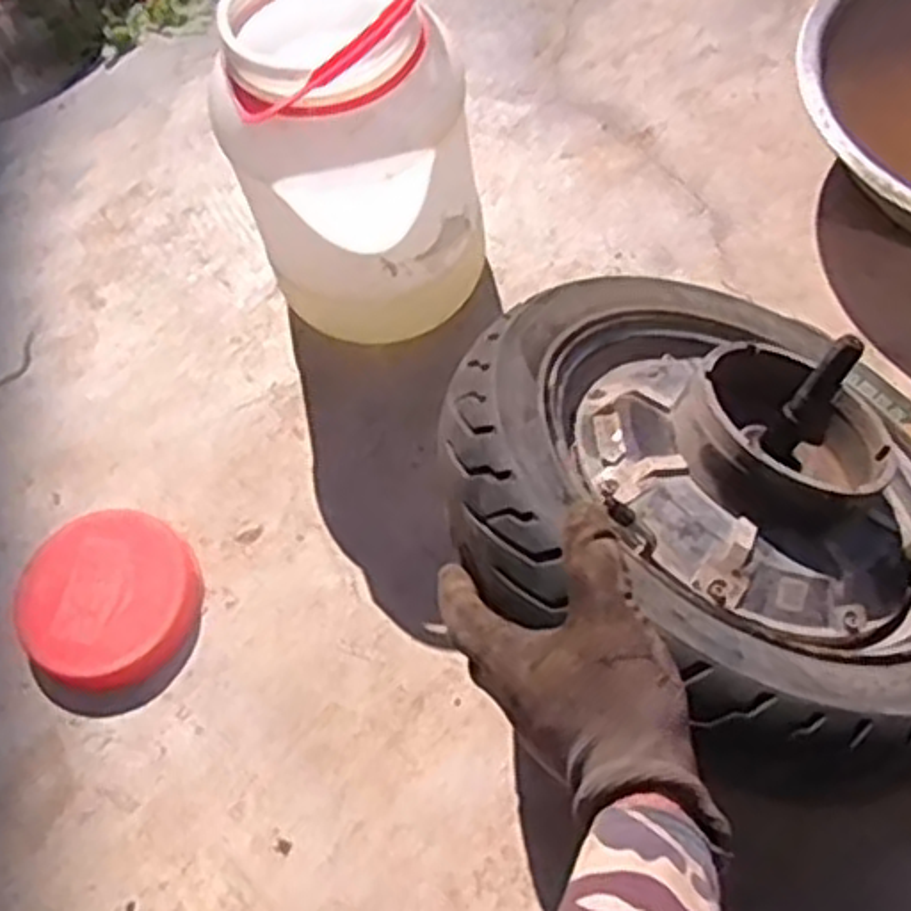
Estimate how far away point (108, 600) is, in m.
0.737
